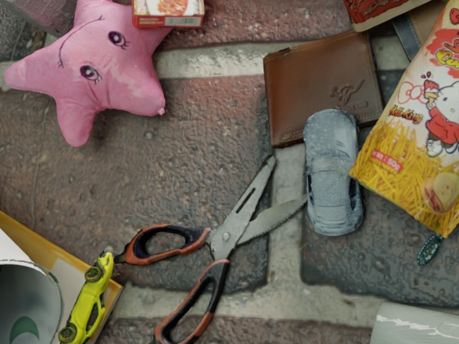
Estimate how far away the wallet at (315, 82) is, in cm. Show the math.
Edge pixels: (266, 102), (377, 73)
Actual size: about 11.7 cm
Size in the image = sqrt((377 - 266)^2 + (102 - 73)^2) = 115 px
Focal length: about 720 px
Depth = focal length * actual size / size in the image = 720 * 11.7 / 115 = 73.3 cm
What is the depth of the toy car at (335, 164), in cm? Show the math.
Edge pixels: (328, 109), (336, 236)
Actual size: about 12.2 cm
Size in the image = sqrt((336 - 328)^2 + (236 - 109)^2) = 127 px
Depth = focal length * actual size / size in the image = 720 * 12.2 / 127 = 69.2 cm
